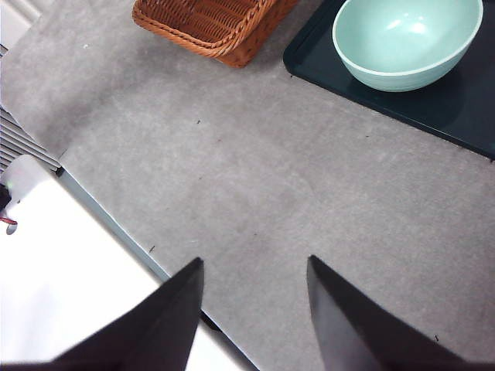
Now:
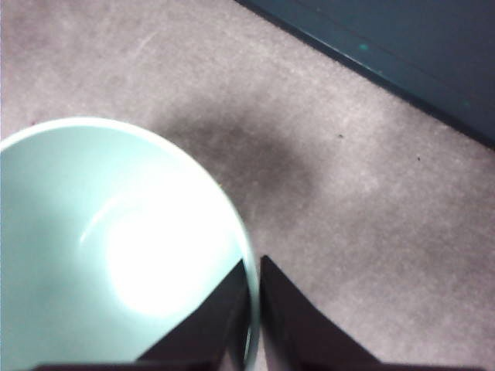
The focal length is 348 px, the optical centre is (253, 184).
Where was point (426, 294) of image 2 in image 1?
[410, 203]
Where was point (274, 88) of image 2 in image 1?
[335, 118]
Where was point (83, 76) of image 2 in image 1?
[245, 119]
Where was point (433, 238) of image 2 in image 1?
[413, 177]
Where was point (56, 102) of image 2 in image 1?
[231, 130]
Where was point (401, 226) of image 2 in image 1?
[397, 172]
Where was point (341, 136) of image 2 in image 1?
[367, 136]
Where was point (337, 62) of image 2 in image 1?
[365, 107]
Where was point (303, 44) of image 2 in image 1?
[349, 100]
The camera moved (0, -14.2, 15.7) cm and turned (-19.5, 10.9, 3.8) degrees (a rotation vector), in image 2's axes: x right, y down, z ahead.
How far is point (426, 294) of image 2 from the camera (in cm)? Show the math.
Same point in image 1: (410, 203)
Lens distortion: small
Corrected for the turn = (410, 203) rotated by (19.5, -10.9, -3.8) degrees = (337, 76)
Parallax in y = 76 - 294 = -218 px
Pixels from centre = 76 - 184 = -108 px
Depth = (focal length * move down - pixels from centre * move ahead) / parallax = (348 * (-14.2) - (-108) * 15.7) / (-218) = (-4941.6 - (-1695.6)) / (-218) = -3246 / (-218) = 14.9 cm
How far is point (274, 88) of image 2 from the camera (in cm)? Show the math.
Same point in image 1: (335, 118)
Lens distortion: small
Corrected for the turn = (335, 118) rotated by (19.5, -10.9, -3.8) degrees = (264, -19)
Parallax in y = -19 - 88 = -107 px
Pixels from centre = -19 - 184 = -203 px
Depth = (focal length * move down - pixels from centre * move ahead) / parallax = (348 * (-14.2) - (-203) * 15.7) / (-107) = (-4941.6 - (-3187.1)) / (-107) = -1754.5 / (-107) = 16.4 cm
